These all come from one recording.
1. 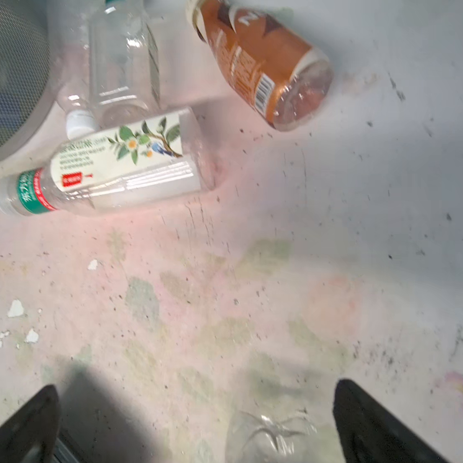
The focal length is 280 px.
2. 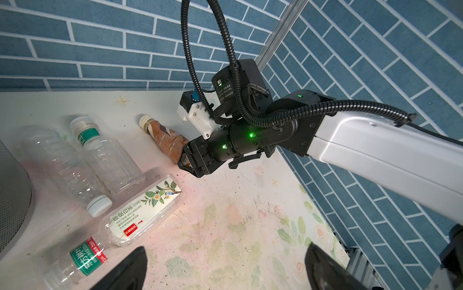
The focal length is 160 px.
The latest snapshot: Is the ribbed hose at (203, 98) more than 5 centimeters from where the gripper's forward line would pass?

yes

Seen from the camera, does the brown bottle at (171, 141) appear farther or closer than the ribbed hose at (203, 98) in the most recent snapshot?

farther

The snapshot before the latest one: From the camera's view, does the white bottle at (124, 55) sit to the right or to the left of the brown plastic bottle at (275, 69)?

left

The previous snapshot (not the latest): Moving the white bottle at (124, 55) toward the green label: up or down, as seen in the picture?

down

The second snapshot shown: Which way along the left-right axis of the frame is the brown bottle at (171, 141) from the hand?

left

